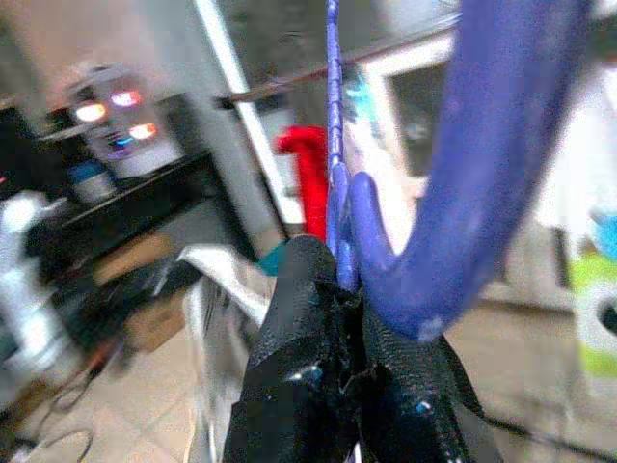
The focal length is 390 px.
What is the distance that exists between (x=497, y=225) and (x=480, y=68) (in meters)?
0.026

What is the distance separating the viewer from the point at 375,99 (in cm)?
106.1

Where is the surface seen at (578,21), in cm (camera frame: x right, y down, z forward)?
(4.2, -3.2, 6.0)

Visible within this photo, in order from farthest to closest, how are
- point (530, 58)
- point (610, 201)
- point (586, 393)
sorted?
point (586, 393) → point (610, 201) → point (530, 58)

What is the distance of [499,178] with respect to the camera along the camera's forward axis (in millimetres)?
65

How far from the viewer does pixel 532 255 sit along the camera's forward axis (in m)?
1.042

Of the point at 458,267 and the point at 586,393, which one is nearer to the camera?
the point at 458,267

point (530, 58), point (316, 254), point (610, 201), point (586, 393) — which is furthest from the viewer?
point (586, 393)

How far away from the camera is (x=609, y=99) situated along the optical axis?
49.4 centimetres

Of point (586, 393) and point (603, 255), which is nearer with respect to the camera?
point (603, 255)

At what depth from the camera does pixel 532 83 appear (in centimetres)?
6.1

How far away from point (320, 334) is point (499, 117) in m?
0.047

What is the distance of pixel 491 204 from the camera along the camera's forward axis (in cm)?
6.6

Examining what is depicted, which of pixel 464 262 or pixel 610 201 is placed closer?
pixel 464 262

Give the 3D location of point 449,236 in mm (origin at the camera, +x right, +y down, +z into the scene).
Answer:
(25, 2, 69)

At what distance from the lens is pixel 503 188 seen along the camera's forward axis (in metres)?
0.065

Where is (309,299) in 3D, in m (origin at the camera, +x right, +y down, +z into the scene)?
(0.000, 0.014, 0.072)

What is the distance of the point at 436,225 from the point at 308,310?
0.028 metres

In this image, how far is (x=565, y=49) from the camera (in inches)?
2.39

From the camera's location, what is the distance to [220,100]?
81.5cm
